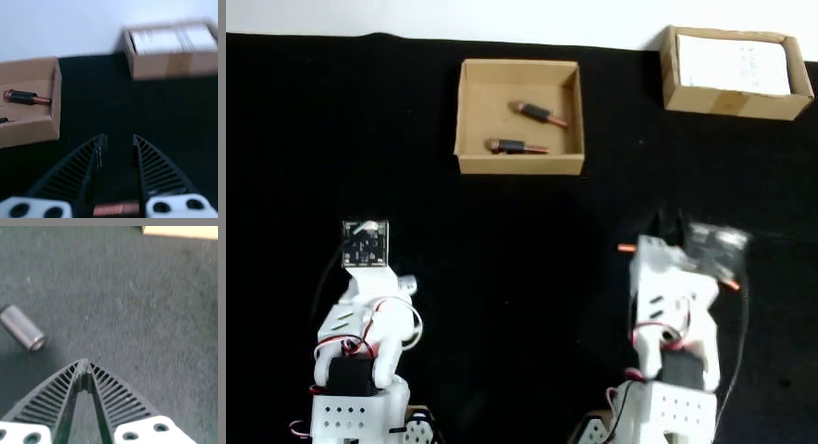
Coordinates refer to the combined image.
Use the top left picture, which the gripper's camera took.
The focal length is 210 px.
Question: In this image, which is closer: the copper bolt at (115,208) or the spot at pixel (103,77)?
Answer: copper bolt at (115,208)

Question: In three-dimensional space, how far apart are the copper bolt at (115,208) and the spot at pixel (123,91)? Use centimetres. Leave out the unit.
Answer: 18.4

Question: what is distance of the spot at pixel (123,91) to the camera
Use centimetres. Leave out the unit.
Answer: 33.9

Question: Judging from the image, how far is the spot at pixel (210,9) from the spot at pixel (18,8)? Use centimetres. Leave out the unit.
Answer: 35.0

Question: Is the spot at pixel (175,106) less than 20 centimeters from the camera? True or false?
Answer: false

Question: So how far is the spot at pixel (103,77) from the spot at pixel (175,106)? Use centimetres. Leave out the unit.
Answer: 13.8

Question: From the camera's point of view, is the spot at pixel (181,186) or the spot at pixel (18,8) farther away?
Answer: spot at pixel (18,8)

